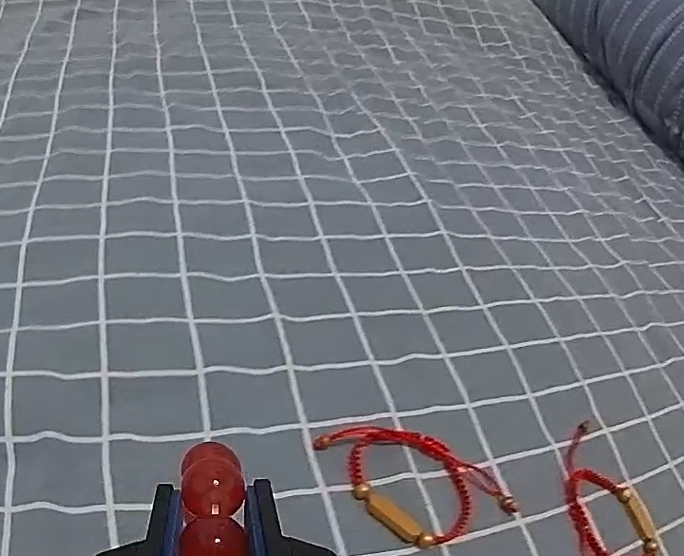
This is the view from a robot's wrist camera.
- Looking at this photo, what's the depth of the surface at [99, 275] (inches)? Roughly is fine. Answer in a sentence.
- Seen from the camera, the surface at [99, 275] lies at a depth of 13 inches.
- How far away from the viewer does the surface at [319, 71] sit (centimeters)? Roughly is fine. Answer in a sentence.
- From the viewpoint of this photo, the surface at [319, 71] is 62 centimeters away.
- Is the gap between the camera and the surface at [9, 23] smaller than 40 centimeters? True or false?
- false
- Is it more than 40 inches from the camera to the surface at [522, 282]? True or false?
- false
